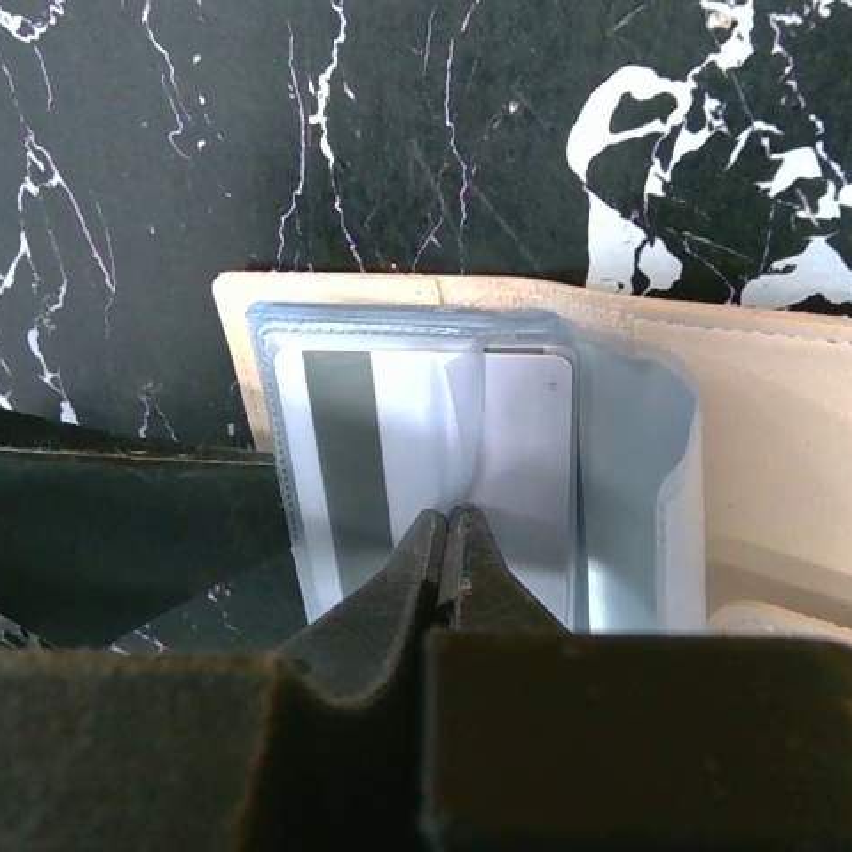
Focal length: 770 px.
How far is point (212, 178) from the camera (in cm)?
16.5
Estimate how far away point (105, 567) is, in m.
0.157
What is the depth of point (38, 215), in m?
0.197
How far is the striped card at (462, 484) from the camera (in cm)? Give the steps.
True span ≈ 5.7 cm
Edges: (289, 483), (573, 485)
Span in the image = √((573 - 289)² + (485 - 483)²) = 284 px
Distance from the camera = focal length · true span / span in the image = 770 · 5.7 / 284 = 15.5 cm
